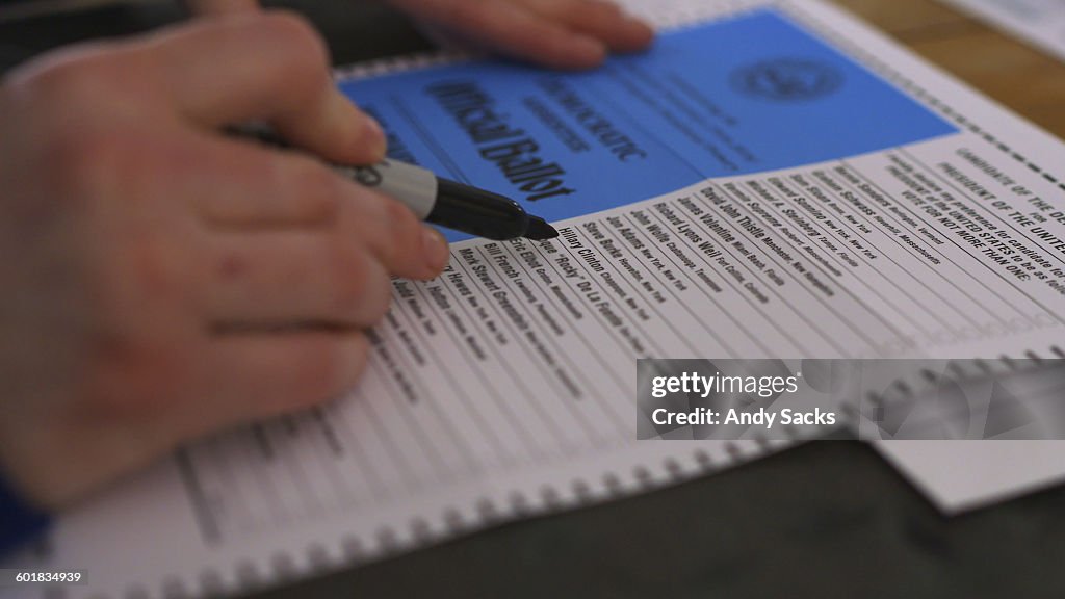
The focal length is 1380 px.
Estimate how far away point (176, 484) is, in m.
0.34
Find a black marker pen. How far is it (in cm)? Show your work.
Location: (435, 194)
Edge pixels: (233, 127), (556, 236)
Apparent span = √((556 - 233)² + (236 - 127)²) = 341 px
Actual span ≈ 9.5 cm
Depth = focal length · actual span / apparent span = 1380 · 9.5 / 341 = 38.4 cm
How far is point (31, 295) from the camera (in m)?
0.32
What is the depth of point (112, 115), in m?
0.33
